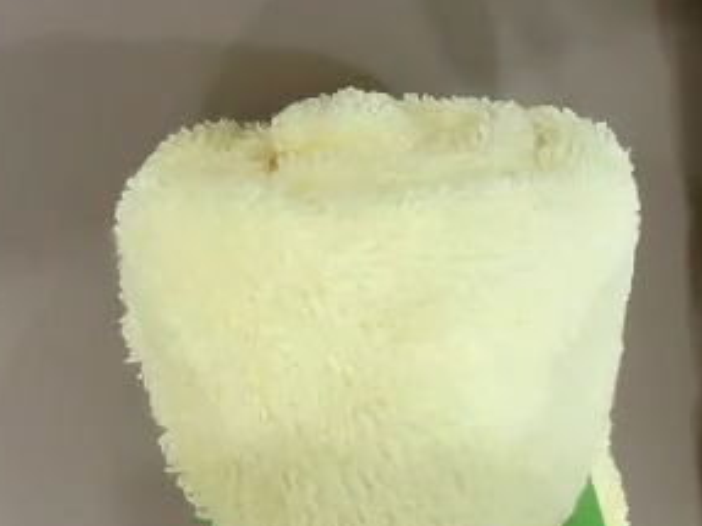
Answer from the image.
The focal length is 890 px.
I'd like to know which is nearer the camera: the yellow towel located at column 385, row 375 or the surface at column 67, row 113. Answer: The yellow towel located at column 385, row 375.
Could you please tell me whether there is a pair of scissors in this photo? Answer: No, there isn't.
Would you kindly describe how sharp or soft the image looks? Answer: The image looks somewhat soft and low in resolution, though the main shapes are clear.
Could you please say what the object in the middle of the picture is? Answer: A rolled or folded fluffy towel or cloth
